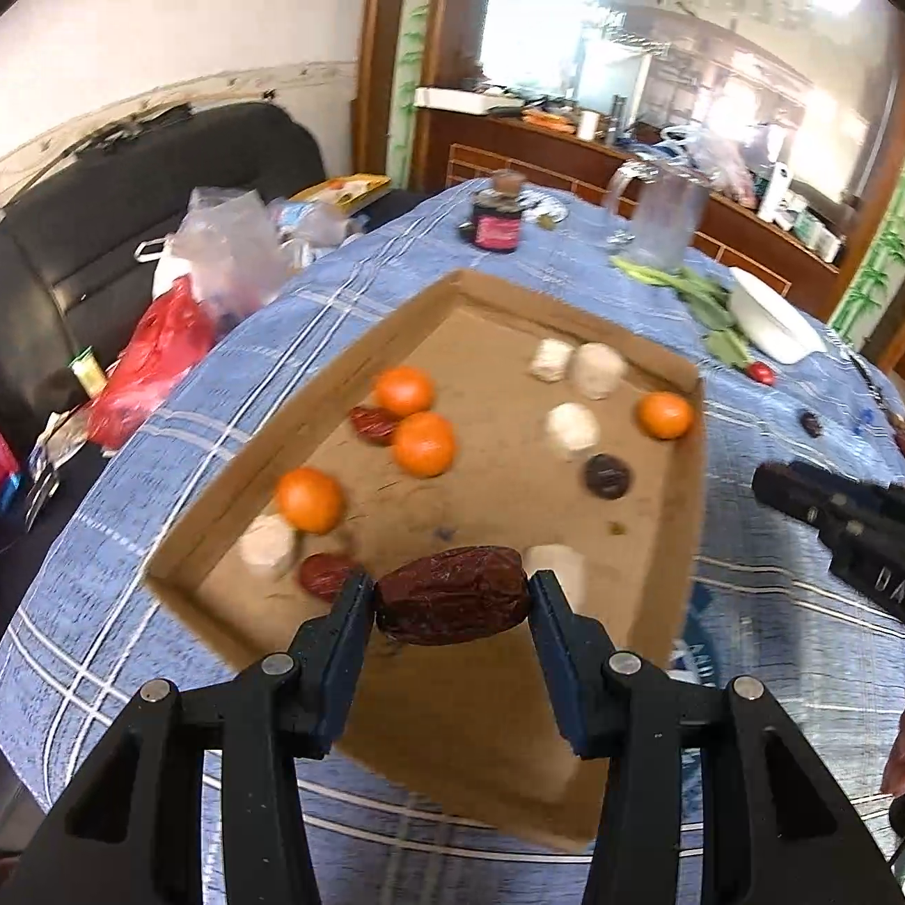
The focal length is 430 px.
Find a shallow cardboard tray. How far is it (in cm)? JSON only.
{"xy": [454, 724], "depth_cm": 15.5}
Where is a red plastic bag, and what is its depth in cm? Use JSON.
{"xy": [172, 337], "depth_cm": 51.7}
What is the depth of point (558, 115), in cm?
82.3
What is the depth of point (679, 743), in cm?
5.0
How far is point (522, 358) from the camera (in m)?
0.30
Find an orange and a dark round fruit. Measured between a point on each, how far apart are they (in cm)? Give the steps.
Orange: pixel (424, 447), depth: about 21.1 cm
Dark round fruit: pixel (606, 473), depth: about 22.3 cm
Offset in the image plane: about 9.8 cm
Depth offset = 22.3 - 21.1 = 1.2 cm
Total distance = sqrt(offset in the image plane^2 + depth offset^2) = sqrt(9.8^2 + 1.2^2) = 9.9 cm
